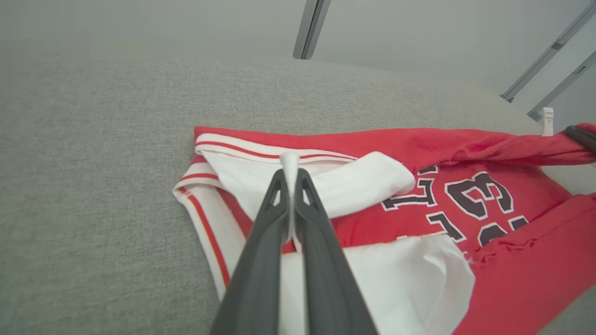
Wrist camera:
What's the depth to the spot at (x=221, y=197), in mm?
~150 millimeters.

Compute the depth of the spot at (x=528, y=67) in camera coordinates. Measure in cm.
~97.9 centimeters.

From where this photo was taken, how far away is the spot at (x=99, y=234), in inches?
~4.9 inches.

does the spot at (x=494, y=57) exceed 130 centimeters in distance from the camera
Nope.

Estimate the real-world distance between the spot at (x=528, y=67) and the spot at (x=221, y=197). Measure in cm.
~145.6 centimeters.

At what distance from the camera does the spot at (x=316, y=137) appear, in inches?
~8.2 inches.

